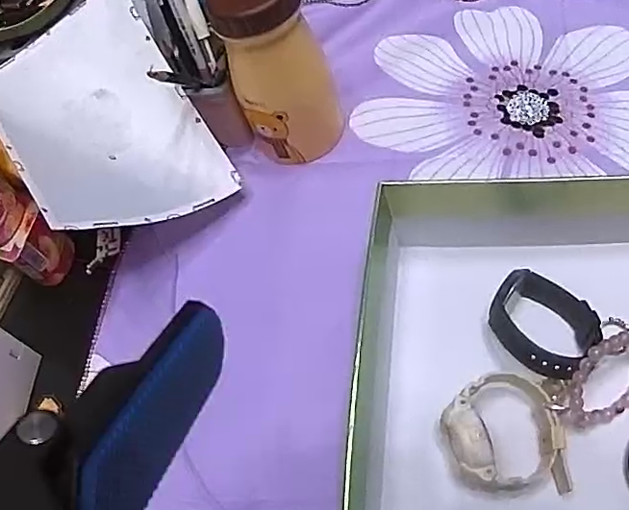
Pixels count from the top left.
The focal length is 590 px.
farther from lens, the surface at (306, 313) or the surface at (565, 326) = the surface at (306, 313)
the surface at (608, 14) z distance from camera = 17 in
shallower of the surface at (231, 59) and the surface at (507, 0) = the surface at (231, 59)
